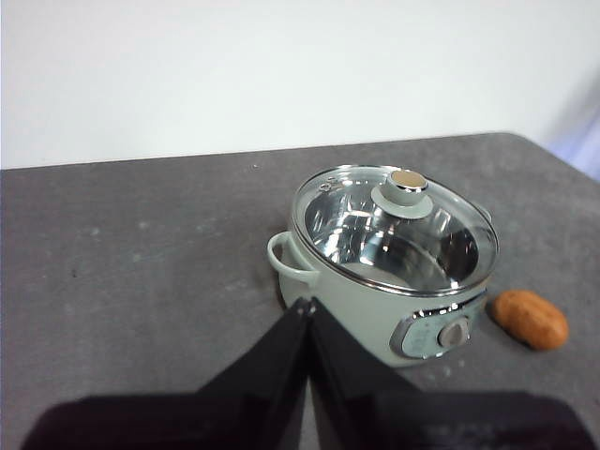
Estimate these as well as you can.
Can the hand, opened 2 in, get around the potato at pixel [532, 320]?
Options: Yes | No
Answer: No
How far is the potato at pixel [532, 320] from where the picture was taken?
Options: 41.7 in | 21.2 in
Answer: 21.2 in
